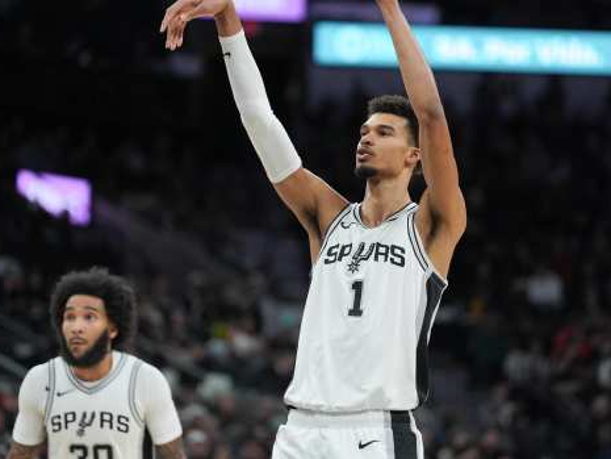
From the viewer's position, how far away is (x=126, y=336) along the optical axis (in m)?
14.8

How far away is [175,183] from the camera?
48956 mm

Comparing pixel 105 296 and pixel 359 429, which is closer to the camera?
pixel 359 429

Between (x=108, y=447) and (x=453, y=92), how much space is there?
40.3m

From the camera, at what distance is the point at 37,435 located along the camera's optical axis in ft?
45.4

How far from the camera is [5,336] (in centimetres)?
2876

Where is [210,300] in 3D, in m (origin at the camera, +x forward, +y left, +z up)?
(39.23, 1.32, -0.99)

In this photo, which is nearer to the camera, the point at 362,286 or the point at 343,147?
the point at 362,286

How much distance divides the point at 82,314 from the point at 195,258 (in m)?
32.5

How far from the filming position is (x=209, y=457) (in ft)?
86.9

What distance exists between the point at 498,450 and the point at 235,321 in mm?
8390

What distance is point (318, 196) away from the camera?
11523 mm

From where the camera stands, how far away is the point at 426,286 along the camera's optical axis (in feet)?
35.7

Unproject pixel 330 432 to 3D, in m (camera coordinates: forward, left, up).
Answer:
(10.51, -0.09, -0.75)

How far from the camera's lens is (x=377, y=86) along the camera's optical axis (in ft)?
177

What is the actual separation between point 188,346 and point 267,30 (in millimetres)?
25312

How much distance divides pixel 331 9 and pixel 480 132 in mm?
4003

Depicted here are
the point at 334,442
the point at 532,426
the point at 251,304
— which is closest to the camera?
the point at 334,442

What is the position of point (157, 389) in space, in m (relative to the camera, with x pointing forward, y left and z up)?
(14.06, 0.74, -0.80)

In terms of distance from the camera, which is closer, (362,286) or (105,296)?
(362,286)

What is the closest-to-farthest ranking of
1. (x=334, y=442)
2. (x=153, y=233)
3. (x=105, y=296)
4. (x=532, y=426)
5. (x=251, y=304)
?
(x=334, y=442)
(x=105, y=296)
(x=532, y=426)
(x=251, y=304)
(x=153, y=233)

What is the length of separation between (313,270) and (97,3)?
40632 mm

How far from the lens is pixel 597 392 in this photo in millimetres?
35816
